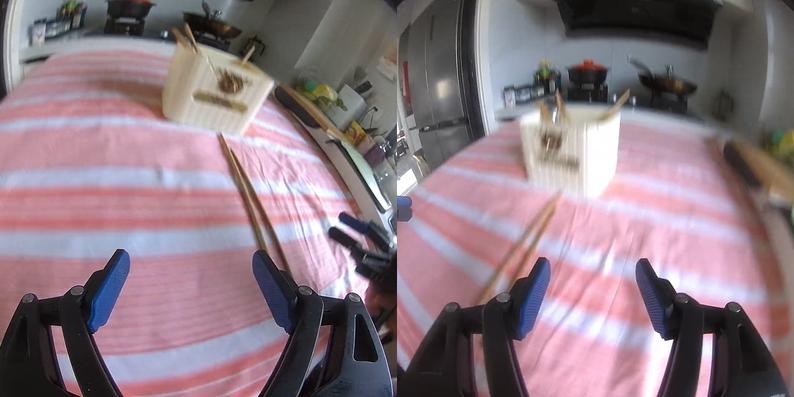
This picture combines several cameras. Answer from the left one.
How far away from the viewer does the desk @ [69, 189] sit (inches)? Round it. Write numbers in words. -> Six inches.
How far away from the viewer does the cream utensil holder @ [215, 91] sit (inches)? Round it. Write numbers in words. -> Ten inches.
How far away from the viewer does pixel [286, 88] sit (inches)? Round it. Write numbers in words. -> Twenty-four inches.
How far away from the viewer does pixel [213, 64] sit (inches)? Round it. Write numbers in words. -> Eight inches.
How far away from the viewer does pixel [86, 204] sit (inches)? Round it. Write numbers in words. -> Six inches.
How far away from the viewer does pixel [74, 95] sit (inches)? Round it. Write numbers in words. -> Ten inches.
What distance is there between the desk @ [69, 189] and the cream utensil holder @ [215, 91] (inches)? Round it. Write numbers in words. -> Nine inches.
